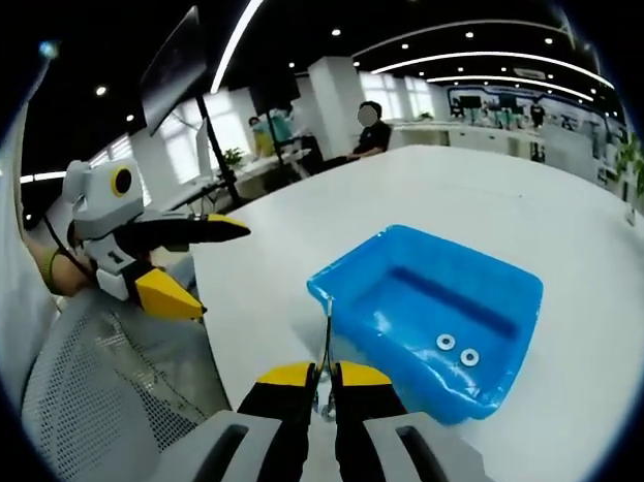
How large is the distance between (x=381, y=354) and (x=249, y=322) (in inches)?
6.17

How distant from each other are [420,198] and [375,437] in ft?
1.428

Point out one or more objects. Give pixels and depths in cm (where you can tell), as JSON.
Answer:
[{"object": "tweezers", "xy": [328, 339]}, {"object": "blue container", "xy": [401, 263], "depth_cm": 22.8}]

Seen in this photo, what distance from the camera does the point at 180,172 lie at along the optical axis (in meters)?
3.279

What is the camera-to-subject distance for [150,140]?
109.64 inches

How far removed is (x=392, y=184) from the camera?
0.518 m

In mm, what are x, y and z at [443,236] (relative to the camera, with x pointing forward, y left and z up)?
(277, -173, 8)

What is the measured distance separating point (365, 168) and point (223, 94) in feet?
13.491

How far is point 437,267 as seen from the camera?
190 mm

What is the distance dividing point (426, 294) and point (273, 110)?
1907mm

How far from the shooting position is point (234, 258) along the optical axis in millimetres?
376

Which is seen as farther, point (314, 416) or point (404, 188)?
point (404, 188)

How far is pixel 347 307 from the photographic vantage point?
0.209 meters

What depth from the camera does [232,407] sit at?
0.445 feet

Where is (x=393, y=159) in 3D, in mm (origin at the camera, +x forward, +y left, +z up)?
(785, -277, 323)

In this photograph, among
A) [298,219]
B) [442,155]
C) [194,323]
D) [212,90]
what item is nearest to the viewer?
[194,323]

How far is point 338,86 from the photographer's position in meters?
3.078

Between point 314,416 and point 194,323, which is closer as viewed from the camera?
point 314,416
